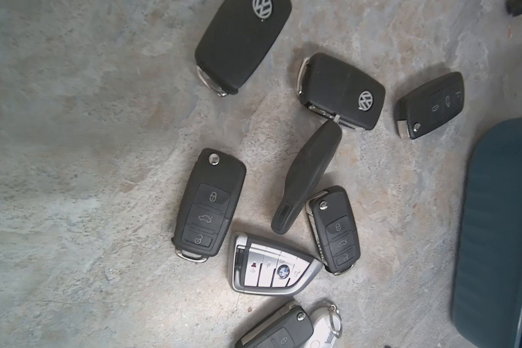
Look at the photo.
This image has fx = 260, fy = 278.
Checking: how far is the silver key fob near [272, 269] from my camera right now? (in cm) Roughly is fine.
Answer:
19cm
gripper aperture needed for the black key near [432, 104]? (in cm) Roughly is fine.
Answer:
4cm
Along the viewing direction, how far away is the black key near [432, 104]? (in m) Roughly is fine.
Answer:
0.20m
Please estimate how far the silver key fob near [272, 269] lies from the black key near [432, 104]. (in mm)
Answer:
172mm
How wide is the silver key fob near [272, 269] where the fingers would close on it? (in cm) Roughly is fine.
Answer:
4cm
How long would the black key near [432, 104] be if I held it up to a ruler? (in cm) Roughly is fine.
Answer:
6cm
